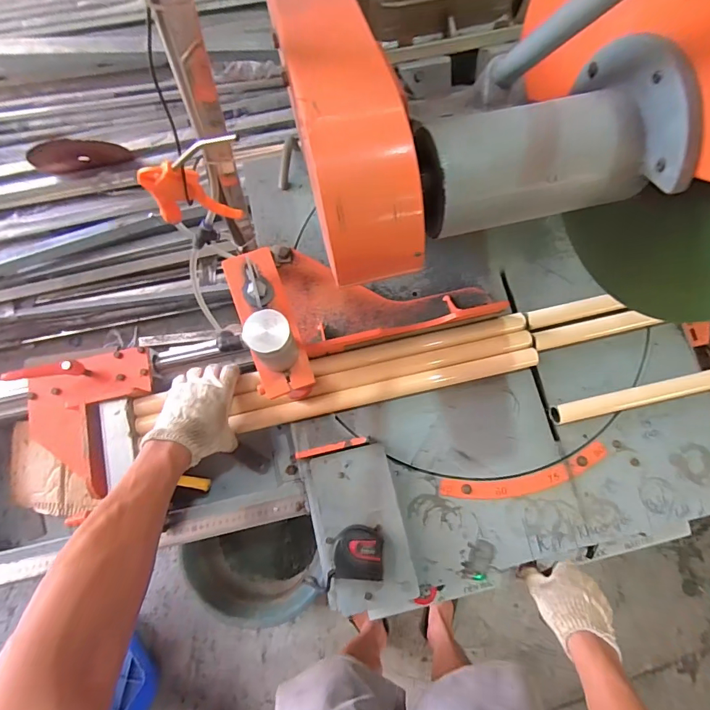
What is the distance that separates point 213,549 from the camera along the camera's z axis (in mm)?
1165

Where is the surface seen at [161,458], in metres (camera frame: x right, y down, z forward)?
(-0.205, 0.109, 0.455)

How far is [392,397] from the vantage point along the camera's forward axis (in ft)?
2.077

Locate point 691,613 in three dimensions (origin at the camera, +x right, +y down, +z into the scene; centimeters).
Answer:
(93.7, 71.9, 120.0)

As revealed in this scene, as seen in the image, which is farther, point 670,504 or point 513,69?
point 670,504

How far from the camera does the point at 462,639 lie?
3.913ft

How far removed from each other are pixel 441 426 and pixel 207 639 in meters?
1.007

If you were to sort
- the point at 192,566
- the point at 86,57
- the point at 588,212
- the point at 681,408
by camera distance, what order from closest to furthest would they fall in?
the point at 588,212 < the point at 681,408 < the point at 192,566 < the point at 86,57

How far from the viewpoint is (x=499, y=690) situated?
66.0 cm

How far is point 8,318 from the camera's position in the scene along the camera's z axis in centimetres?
128.0

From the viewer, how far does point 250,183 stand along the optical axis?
70.5 cm

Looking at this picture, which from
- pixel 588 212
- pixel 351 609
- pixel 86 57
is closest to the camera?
pixel 588 212

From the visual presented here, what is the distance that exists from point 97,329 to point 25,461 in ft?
2.537

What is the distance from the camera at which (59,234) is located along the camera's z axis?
1315mm

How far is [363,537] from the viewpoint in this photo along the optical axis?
543 millimetres

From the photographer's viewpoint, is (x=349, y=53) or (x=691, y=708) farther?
(x=691, y=708)

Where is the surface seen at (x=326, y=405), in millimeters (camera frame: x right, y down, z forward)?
(-42, 73, 625)

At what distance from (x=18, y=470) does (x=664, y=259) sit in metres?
0.914

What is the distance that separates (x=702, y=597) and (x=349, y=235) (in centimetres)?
155.2

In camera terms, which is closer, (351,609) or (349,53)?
(349,53)

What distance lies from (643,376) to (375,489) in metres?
0.439

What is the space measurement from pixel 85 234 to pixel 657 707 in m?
2.067

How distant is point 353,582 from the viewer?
56.3 cm
